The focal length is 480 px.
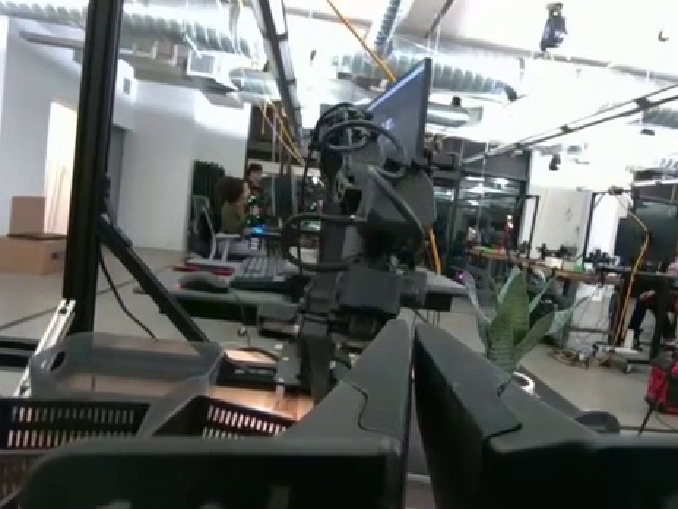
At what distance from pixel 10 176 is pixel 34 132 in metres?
0.509

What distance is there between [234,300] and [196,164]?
13.154 feet

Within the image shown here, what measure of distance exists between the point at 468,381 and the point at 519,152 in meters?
5.214

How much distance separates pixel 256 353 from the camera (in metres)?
0.864

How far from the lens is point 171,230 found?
4.785 metres

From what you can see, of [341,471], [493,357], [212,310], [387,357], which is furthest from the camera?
[212,310]

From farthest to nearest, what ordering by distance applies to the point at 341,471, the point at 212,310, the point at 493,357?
the point at 212,310 > the point at 493,357 > the point at 341,471

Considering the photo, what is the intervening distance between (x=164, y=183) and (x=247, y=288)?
3.988 meters

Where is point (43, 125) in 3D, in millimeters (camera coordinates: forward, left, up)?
(4982, 2993, 1314)

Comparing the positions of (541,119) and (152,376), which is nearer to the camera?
(152,376)

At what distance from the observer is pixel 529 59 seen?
13.714 ft

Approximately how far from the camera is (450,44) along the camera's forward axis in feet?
13.770

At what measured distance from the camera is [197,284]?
44.76 inches

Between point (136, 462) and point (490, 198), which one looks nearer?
point (136, 462)

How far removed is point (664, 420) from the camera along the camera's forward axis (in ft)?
9.869

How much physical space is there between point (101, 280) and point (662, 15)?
4058 millimetres

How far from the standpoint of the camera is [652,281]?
383.6cm

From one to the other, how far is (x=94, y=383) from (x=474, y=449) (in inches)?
29.06

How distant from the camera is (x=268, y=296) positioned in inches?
44.76

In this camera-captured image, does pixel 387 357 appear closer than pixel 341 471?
No

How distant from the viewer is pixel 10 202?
4.766 m

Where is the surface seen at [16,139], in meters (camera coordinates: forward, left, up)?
(4.751, 3.099, 1.108)

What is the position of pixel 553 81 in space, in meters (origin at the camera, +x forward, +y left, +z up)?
(4.270, -2.001, 1.617)
